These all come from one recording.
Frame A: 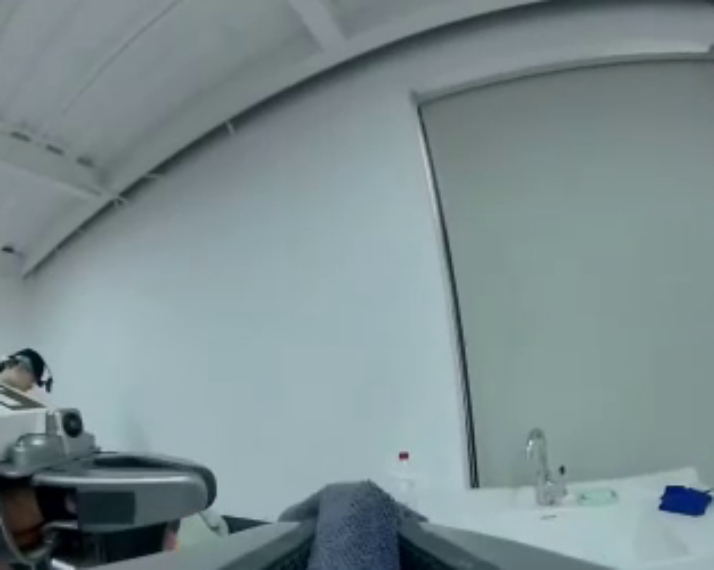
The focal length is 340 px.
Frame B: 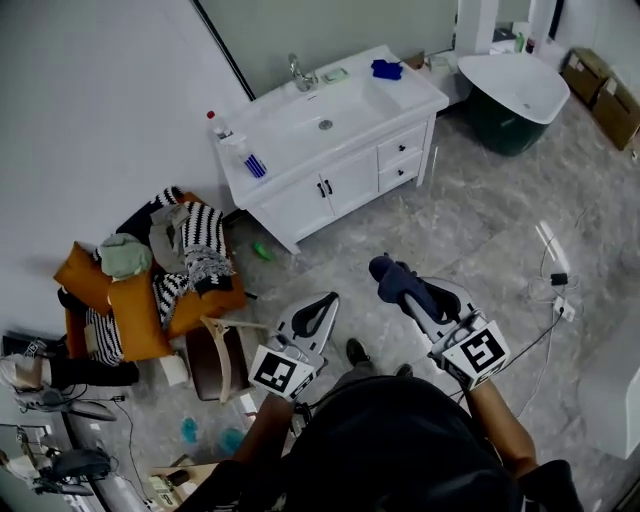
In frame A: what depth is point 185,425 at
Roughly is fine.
The camera sees point 185,425 at a depth of 5 feet.

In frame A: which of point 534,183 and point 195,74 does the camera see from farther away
Between point 534,183 and point 195,74, the greater distance from the camera belongs to point 195,74.

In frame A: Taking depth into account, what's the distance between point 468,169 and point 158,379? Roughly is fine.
The distance of point 468,169 from point 158,379 is about 6 feet.

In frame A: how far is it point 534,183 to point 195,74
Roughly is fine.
The straight-line distance between point 534,183 and point 195,74 is 6 feet.

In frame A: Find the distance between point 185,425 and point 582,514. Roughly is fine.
The real-world distance between point 185,425 and point 582,514 is approximately 6 feet.

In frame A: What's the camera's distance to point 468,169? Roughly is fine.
The distance between the lens and point 468,169 is 5 feet.

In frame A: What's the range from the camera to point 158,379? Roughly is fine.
The distance from the camera to point 158,379 is 6 feet.

